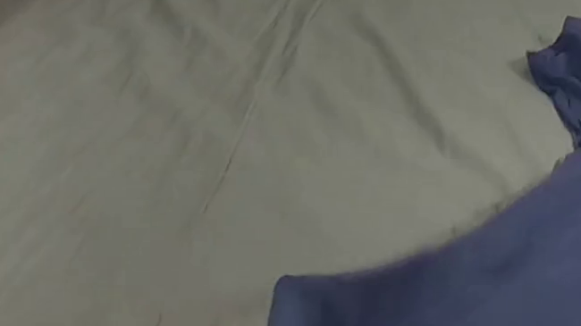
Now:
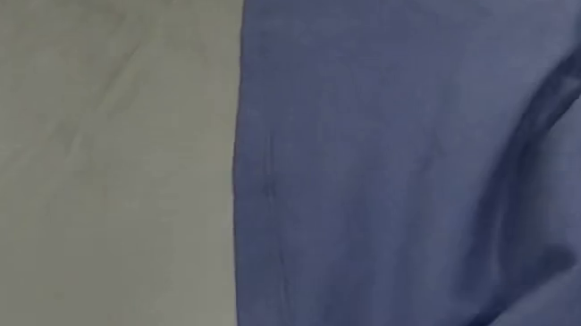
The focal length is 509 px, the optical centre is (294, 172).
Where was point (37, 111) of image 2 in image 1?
[103, 254]
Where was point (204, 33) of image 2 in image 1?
[282, 178]
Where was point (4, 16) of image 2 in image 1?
[49, 87]
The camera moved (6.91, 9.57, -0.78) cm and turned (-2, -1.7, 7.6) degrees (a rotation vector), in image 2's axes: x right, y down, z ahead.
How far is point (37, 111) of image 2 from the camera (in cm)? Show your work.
Same point in image 1: (103, 254)
Lens distortion: too large to triangulate
Depth ≈ 31.2 cm
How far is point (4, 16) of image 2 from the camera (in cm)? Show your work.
Same point in image 1: (49, 87)
Lens distortion: too large to triangulate
Depth ≈ 45.6 cm
